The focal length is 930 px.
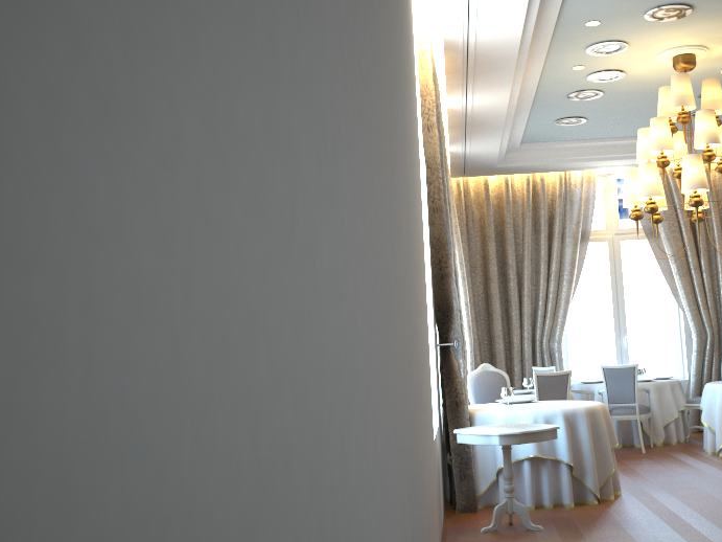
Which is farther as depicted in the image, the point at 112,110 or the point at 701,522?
the point at 701,522

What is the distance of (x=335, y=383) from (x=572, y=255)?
12849mm

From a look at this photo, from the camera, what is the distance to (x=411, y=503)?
3492 millimetres

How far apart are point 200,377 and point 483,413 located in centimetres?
764

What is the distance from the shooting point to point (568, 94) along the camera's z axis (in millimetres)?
10795

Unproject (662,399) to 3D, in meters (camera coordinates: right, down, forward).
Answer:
(4.06, 1.72, 12.30)

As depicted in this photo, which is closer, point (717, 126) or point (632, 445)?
point (717, 126)

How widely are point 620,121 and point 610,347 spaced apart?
9.43 m

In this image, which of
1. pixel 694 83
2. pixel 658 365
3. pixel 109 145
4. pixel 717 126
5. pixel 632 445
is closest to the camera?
pixel 109 145

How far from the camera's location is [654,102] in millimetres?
11258

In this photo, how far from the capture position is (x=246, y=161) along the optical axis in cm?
98

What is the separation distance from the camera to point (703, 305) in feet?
45.0

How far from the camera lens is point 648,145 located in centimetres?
939

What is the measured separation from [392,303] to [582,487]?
18.6ft

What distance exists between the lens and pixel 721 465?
9.98 metres

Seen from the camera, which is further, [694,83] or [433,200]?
[694,83]

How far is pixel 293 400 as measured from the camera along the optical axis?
118cm

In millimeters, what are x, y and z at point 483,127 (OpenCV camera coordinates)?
(1488, -1748, 11164)

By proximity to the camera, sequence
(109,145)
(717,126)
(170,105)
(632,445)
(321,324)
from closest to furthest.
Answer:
(109,145)
(170,105)
(321,324)
(717,126)
(632,445)

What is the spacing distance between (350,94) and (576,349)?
63.6 feet

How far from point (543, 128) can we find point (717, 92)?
342 cm

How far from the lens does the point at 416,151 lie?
19.7ft

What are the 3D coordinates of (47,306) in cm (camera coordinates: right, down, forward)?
(-16, 2, 49)
